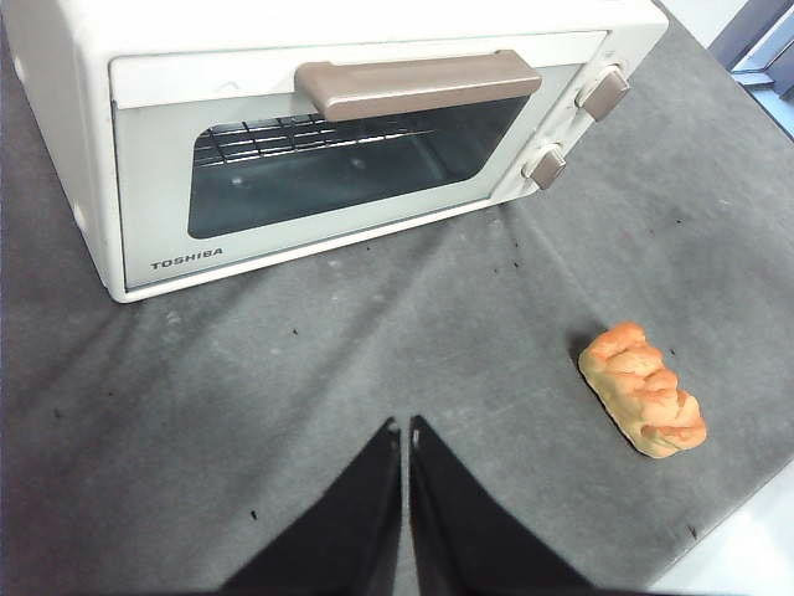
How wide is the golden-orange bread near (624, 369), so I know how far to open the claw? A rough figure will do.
6cm.
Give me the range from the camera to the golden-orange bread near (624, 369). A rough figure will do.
43cm.
